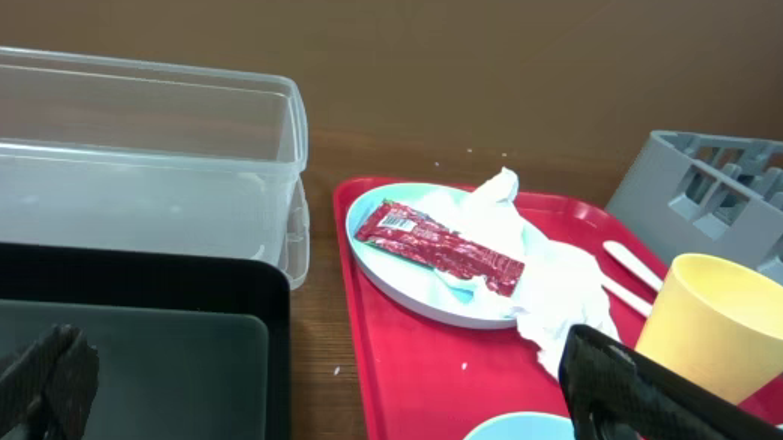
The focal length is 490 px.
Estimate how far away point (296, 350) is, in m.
0.315
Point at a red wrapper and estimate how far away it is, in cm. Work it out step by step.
Location: (399, 229)
Endpoints: (368, 217), (518, 277)
Size in the image = sqrt((518 - 368)**2 + (277 - 217)**2) = 162 px
True size ~ 13.3 cm
Depth = focal length * true size / size in the image = 490 * 13.3 / 162 = 40.2 cm
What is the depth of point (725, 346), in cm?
27.6
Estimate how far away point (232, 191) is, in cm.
31.8
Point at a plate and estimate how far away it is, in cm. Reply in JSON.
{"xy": [403, 280], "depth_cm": 38.3}
